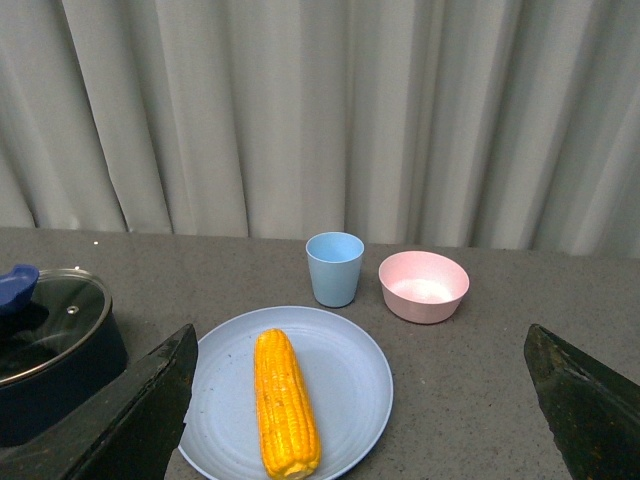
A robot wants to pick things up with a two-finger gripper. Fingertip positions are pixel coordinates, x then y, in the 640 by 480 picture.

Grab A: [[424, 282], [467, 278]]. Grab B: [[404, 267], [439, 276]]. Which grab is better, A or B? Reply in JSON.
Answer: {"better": "A", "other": "too_narrow"}

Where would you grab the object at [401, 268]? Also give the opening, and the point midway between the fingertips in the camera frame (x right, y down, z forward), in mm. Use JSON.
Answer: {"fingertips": [[436, 297], [480, 294]], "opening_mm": 63, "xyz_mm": [187, 69, 537]}

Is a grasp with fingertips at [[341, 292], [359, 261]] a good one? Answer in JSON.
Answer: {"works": true}

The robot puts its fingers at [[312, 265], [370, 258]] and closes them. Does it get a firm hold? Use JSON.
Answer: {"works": false, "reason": "finger_hits_object"}

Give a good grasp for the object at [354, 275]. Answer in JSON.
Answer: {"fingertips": [[305, 278], [367, 271]]}

